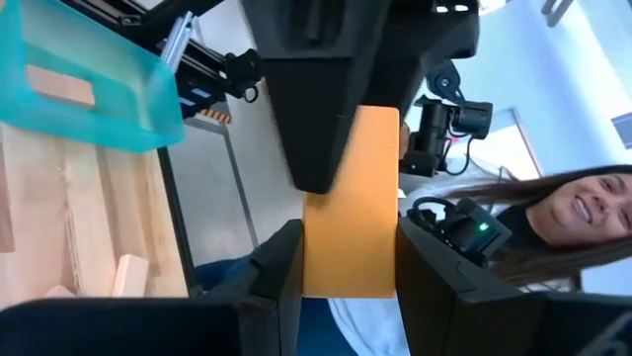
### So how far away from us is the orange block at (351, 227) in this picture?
I'd estimate 10.1cm.

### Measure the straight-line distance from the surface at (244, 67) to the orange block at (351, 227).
That's roughly 68.4cm.

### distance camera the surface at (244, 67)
Roughly 70.7cm from the viewpoint.

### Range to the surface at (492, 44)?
Maybe 305.0cm.

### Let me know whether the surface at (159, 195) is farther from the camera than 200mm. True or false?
true

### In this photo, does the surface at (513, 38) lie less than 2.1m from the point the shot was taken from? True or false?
false

